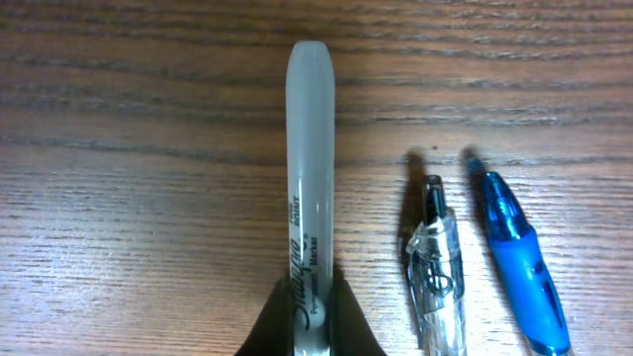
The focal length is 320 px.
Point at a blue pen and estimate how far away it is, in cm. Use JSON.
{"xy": [519, 262], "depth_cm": 8.0}
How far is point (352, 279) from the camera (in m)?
0.097
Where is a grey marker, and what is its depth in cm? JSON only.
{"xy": [309, 148], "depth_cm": 7.5}
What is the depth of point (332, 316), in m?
0.074
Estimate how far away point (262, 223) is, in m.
0.092
